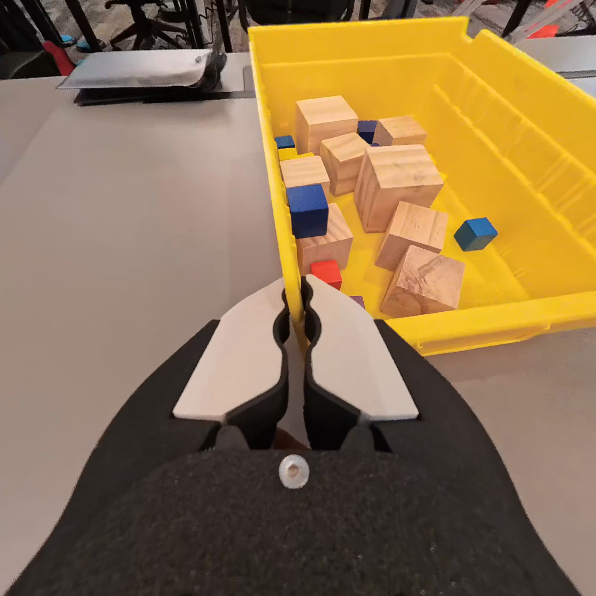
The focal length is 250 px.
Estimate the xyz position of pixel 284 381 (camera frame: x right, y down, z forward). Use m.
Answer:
(-0.004, 0.024, 0.072)

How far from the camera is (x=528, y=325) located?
137 millimetres

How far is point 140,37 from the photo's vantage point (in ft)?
6.574

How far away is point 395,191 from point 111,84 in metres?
0.422

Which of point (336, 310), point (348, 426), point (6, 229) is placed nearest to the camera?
point (348, 426)

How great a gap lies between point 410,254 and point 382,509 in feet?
0.535

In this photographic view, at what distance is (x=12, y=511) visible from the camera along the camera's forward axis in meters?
0.137

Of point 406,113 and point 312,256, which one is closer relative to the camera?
point 312,256

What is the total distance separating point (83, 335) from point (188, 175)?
196mm

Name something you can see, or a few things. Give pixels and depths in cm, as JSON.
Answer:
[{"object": "yellow box", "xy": [419, 64], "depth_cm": 25.9}, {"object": "cubes", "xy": [398, 185], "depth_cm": 19.3}]

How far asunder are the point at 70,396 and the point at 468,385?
0.267 metres

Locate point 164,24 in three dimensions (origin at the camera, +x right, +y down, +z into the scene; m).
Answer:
(-1.103, -2.264, 2.073)

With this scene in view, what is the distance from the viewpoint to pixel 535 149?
19.1 centimetres

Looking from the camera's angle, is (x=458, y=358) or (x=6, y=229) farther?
(x=6, y=229)

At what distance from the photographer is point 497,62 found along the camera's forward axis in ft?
0.701

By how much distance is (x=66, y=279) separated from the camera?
0.213 m

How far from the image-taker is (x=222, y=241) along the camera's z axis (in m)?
0.234

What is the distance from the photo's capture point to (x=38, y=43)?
83.1cm
